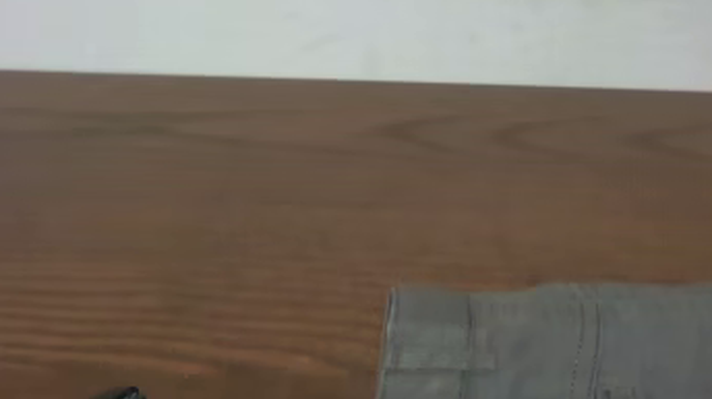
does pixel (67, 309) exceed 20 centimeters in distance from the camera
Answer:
yes
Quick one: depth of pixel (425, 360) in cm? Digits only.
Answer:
32.5
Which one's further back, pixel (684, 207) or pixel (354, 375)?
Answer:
pixel (684, 207)
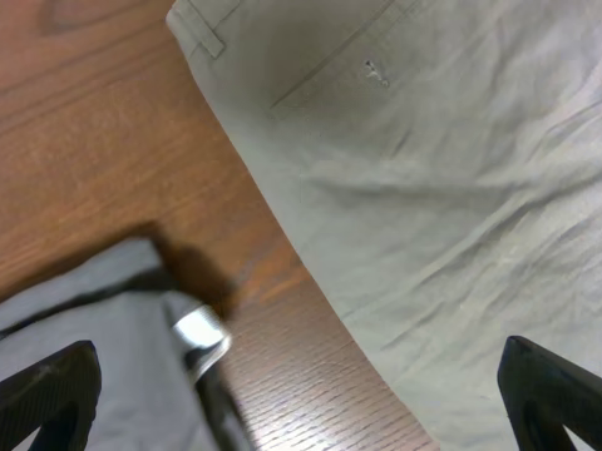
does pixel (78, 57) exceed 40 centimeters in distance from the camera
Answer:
no
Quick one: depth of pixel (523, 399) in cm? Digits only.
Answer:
8.5
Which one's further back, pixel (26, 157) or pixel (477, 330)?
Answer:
pixel (26, 157)
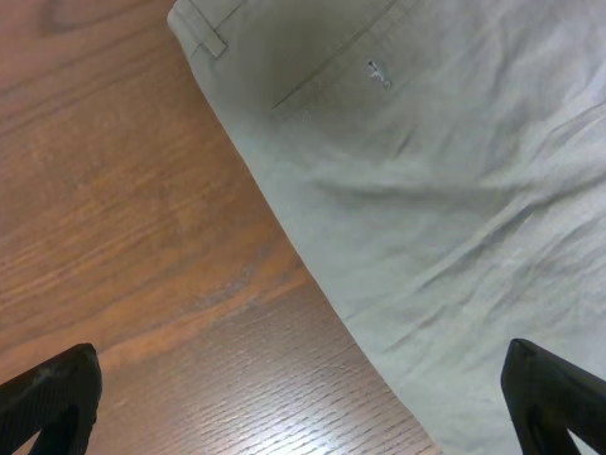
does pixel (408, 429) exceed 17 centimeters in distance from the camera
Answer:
yes
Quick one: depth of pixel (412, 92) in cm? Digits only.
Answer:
25.7
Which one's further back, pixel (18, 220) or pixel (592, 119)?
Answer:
pixel (18, 220)
